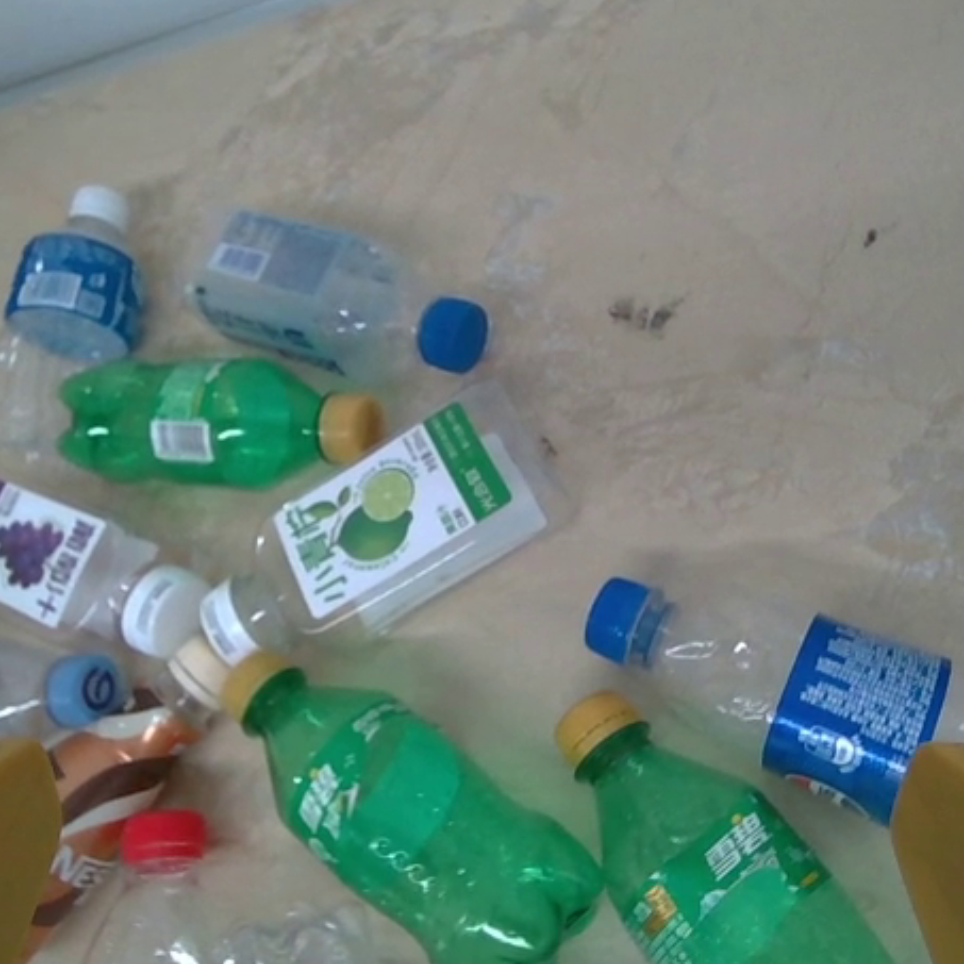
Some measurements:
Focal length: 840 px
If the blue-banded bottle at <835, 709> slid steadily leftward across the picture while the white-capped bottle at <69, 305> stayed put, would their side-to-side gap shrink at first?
yes
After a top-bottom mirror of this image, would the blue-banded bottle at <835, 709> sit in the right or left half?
right
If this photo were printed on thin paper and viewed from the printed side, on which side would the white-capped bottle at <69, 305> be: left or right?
left
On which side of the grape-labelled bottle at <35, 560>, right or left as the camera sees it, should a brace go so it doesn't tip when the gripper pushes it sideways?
left
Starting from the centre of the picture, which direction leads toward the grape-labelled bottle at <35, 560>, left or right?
left
